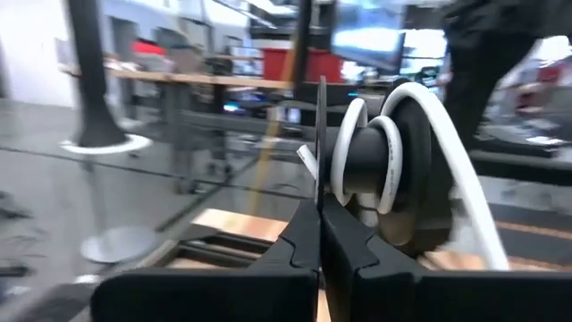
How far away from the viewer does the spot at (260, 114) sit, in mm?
2394 mm
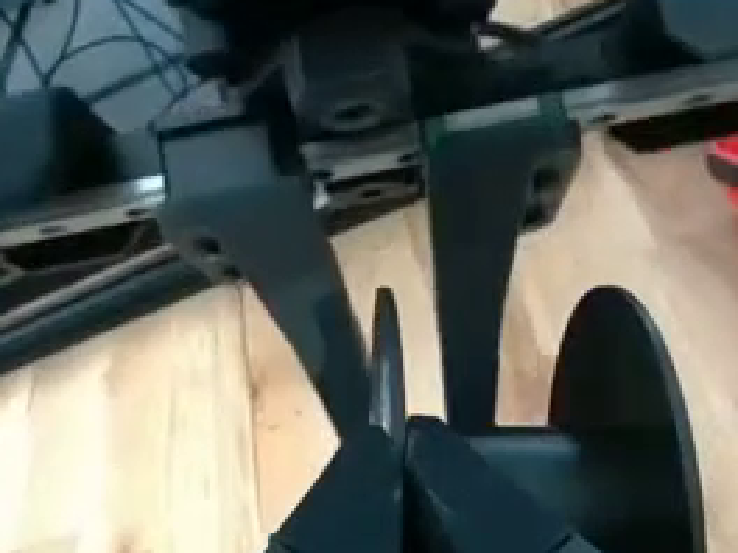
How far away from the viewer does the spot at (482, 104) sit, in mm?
184 mm
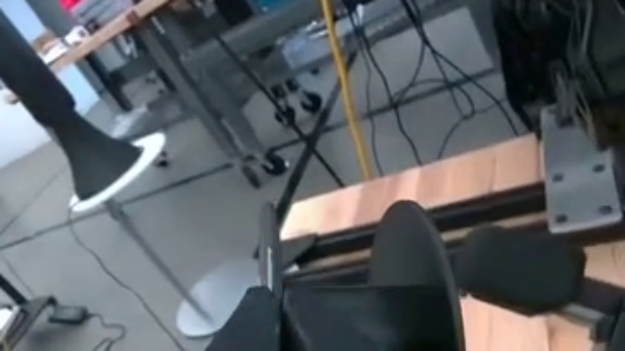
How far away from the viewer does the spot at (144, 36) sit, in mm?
2377 mm
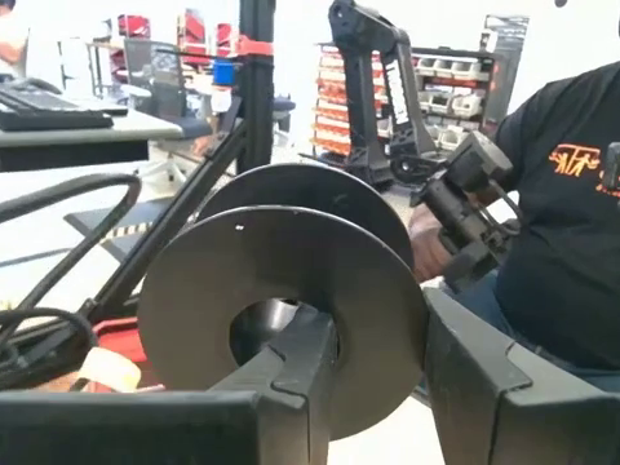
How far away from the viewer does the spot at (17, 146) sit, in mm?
756 mm
